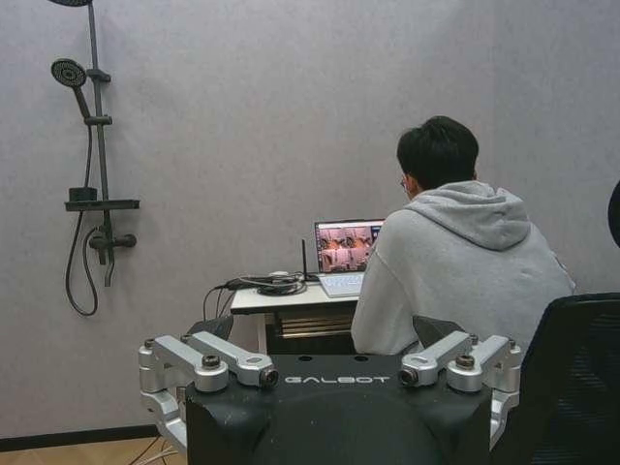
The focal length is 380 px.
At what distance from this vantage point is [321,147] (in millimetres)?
1779

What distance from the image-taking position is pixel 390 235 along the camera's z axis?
2.737 feet

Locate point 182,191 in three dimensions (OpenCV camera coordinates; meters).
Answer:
(-0.565, -0.202, 1.734)

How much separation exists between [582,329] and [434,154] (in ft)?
1.687

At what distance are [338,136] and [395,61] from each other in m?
0.445

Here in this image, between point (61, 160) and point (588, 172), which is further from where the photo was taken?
point (61, 160)

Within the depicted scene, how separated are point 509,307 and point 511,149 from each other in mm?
1234

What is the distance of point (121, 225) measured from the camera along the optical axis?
171.9 cm

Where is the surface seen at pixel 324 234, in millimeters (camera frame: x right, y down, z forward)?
(76, -2, 1618)

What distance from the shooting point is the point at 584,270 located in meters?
1.358

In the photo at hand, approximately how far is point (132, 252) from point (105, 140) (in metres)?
0.513

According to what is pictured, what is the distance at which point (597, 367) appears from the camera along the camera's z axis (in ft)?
1.778

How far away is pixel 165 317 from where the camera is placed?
1.769 metres

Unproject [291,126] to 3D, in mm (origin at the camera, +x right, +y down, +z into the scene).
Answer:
(-70, -505, 1757)

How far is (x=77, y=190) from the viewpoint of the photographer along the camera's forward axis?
5.169 feet

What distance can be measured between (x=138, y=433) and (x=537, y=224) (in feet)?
6.660

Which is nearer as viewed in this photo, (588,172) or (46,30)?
(588,172)

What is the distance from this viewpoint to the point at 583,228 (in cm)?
135.7

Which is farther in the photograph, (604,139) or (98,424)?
(98,424)

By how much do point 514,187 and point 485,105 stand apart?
0.444 m

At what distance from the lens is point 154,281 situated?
175.2 centimetres
